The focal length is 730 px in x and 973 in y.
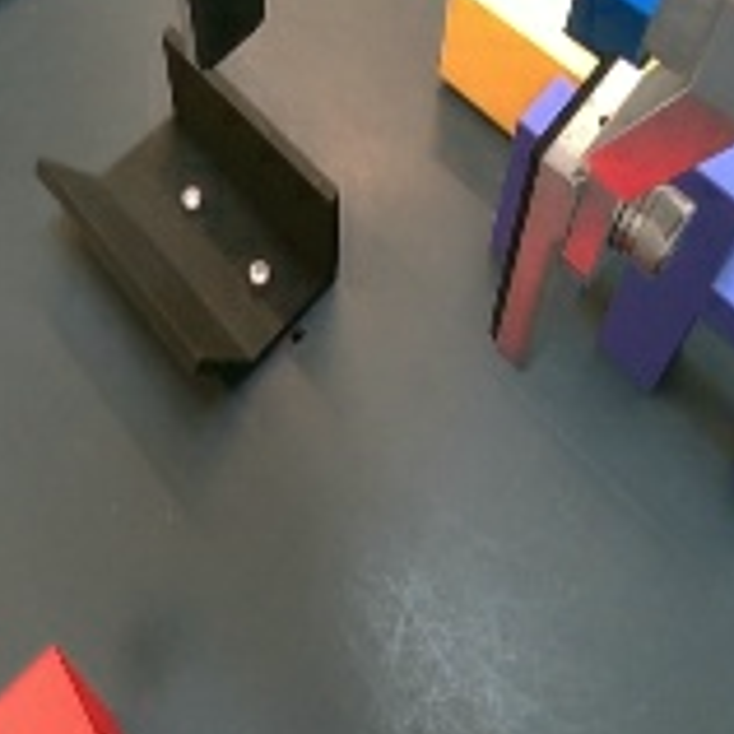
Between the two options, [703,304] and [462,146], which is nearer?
[703,304]

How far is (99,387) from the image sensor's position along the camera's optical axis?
12.95 inches

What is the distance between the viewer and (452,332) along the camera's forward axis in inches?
13.84

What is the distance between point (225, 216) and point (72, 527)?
136mm

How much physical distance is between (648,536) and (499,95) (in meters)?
0.185

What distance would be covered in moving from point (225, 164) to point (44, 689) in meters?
0.220

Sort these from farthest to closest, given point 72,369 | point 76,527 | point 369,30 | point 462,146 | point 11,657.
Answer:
point 369,30, point 462,146, point 72,369, point 76,527, point 11,657

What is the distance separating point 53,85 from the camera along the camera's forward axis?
402 millimetres

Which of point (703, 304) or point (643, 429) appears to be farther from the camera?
point (643, 429)

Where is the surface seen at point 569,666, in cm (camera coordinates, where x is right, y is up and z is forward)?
(7.9, -8.8, 29.4)

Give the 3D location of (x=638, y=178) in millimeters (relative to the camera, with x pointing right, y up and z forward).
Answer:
(39, 21, 107)

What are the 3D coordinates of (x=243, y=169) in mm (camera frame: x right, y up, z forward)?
(-62, 75, 359)

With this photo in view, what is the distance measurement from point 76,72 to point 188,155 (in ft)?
0.301

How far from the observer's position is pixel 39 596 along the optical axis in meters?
0.291

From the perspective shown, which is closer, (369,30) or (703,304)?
(703,304)

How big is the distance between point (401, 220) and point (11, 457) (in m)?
0.206

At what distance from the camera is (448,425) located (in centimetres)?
33.2

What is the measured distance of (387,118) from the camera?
404 millimetres

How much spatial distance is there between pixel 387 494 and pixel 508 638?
65mm

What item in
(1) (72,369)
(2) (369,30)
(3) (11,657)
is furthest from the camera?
(2) (369,30)

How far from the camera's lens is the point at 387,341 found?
34.8 cm

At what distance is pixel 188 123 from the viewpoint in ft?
1.247

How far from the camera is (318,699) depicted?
28.3 cm
